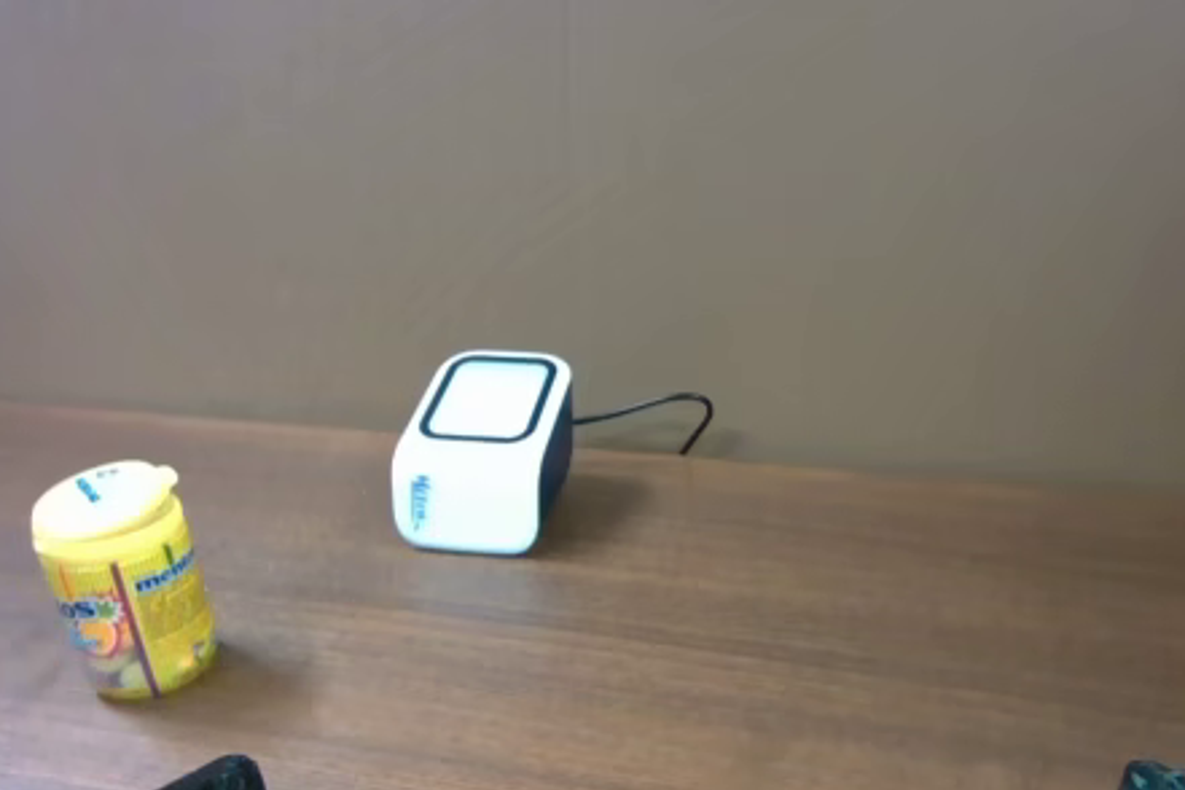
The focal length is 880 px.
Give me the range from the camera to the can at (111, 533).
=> about 362mm
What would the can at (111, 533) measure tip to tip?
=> about 107mm
